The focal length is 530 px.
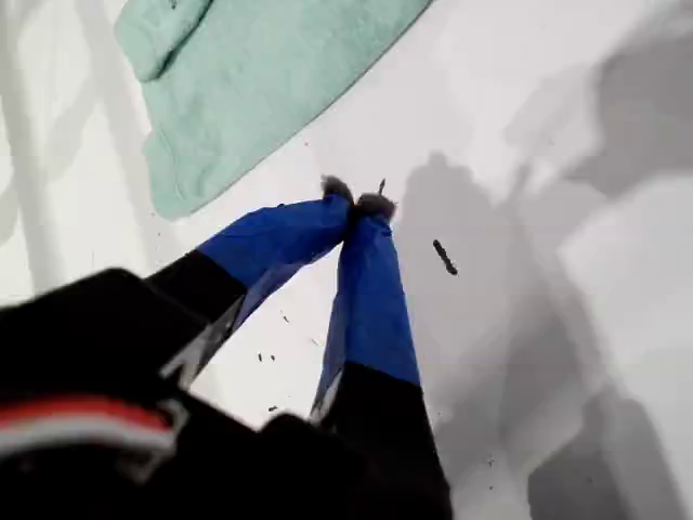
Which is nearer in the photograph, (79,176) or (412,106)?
(412,106)

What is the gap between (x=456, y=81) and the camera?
0.725ft

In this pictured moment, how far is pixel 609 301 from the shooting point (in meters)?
0.19

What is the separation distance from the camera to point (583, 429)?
7.96 inches

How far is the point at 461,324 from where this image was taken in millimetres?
227

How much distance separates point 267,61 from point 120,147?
0.16 metres

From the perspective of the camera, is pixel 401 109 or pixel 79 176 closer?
pixel 401 109

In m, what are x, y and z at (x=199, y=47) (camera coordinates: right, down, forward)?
(-0.082, -0.123, 0.307)

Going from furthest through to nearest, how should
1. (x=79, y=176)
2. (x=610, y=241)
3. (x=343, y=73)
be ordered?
(x=79, y=176) > (x=343, y=73) > (x=610, y=241)

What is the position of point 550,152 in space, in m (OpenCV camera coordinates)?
(0.078, -0.041, 0.202)

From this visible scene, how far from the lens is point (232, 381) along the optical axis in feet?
1.04

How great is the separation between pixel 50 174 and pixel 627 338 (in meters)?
0.44

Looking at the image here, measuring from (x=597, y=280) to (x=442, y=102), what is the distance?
0.10m

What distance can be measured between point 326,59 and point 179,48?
0.12m

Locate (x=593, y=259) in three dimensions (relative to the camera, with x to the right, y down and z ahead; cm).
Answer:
(9.2, 0.0, 19.6)

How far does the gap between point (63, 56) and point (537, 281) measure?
403 millimetres

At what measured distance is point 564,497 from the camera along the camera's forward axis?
0.21 m

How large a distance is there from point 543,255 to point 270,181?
0.15m

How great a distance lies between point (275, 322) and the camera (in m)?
0.29

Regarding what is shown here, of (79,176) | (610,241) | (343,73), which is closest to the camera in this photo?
(610,241)

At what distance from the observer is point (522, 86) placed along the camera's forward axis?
0.21 meters

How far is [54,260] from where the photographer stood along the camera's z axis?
17.55 inches

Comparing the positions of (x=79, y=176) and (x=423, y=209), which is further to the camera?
(x=79, y=176)
